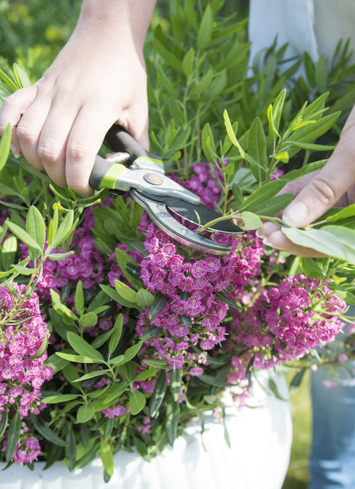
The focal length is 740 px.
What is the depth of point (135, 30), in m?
0.66
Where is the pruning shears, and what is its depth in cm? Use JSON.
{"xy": [156, 192], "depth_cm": 59.8}
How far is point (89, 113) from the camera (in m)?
0.59
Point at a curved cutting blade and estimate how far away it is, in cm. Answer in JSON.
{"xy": [177, 227], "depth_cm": 56.8}
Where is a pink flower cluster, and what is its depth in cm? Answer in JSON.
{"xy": [192, 295], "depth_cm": 57.0}
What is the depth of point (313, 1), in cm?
81.0
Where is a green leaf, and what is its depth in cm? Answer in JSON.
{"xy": [258, 149], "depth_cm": 58.8}
